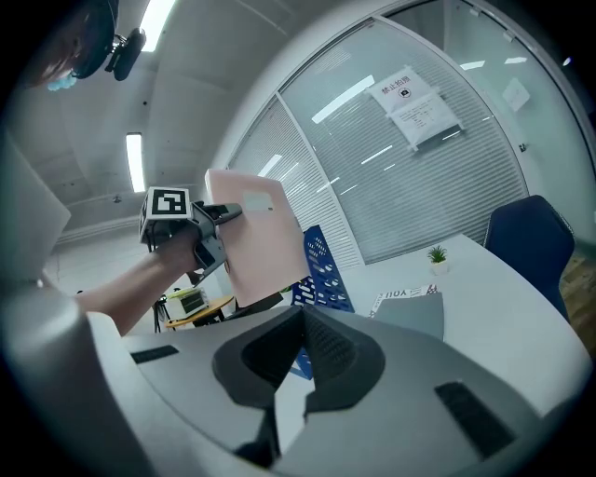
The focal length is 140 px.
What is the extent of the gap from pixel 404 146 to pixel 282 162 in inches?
34.32

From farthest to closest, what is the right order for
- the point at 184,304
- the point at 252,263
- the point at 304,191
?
the point at 184,304, the point at 304,191, the point at 252,263

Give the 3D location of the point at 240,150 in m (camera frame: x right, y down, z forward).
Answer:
(-0.702, -1.019, 1.428)

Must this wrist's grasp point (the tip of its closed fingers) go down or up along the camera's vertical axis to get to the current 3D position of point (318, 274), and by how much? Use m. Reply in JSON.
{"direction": "down", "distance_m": 0.045}

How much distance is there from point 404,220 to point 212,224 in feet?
2.727

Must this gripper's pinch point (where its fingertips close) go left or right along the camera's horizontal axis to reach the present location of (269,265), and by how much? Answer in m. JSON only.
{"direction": "left", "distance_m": 0.062}

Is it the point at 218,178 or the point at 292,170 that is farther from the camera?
the point at 292,170

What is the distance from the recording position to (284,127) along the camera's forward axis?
0.989 m

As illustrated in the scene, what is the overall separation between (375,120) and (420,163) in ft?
1.138

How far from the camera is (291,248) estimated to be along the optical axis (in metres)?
0.372

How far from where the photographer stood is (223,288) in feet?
8.889

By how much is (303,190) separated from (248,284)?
0.874m

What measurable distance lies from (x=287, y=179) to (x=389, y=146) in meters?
0.752

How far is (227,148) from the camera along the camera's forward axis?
1.559 m

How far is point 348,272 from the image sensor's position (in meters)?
0.823

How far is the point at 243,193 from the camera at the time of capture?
1.090 feet

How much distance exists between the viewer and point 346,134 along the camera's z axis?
28.64 inches

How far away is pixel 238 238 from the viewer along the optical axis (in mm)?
276

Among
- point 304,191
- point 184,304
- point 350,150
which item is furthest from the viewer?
point 184,304

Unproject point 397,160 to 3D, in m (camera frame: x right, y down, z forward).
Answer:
(0.511, -0.405, 0.605)

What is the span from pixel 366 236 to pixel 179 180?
4.005 metres

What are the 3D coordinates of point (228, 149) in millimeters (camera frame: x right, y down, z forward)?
(-937, -1143, 1544)

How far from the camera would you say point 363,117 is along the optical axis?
0.639 metres

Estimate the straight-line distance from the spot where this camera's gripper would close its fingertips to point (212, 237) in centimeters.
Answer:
18.5

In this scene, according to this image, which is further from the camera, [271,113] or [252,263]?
[271,113]

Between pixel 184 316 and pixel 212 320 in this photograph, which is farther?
pixel 212 320

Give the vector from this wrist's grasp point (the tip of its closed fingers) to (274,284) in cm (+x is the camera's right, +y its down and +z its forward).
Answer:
(-5.0, 4.9, 18.6)
